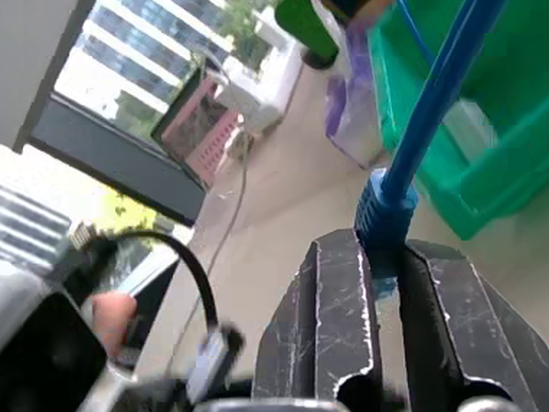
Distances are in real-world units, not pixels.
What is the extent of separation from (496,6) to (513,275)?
22.2 cm

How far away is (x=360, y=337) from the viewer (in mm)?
66

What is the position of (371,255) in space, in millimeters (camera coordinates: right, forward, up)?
(17, 98, -9)

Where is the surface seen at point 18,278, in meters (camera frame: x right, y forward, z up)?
(-0.073, 0.171, -0.021)

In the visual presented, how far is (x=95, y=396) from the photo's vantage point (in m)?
0.190

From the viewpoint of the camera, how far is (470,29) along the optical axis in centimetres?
7.4

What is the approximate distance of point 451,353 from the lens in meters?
0.065

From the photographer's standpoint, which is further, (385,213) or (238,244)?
(238,244)

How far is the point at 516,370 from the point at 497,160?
0.220 meters

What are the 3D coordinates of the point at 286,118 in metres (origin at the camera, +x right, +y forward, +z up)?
(0.016, 0.735, 0.110)

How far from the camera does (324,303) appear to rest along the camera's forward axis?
7.3 cm

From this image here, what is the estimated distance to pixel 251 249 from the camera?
1.992 ft

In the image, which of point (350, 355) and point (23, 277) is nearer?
point (350, 355)

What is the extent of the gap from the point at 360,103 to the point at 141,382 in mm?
298

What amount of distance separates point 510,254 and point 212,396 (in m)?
0.166

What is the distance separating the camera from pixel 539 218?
27.2 centimetres

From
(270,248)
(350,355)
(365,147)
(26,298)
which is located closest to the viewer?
(350,355)

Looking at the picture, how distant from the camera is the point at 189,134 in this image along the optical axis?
3.682 ft

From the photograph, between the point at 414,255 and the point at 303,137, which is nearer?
the point at 414,255

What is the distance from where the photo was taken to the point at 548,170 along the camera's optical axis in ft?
0.868

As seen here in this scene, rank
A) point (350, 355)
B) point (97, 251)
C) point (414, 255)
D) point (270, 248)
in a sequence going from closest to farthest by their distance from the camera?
1. point (350, 355)
2. point (414, 255)
3. point (97, 251)
4. point (270, 248)

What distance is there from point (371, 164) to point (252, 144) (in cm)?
35.4

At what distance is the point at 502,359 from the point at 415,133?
0.035 m
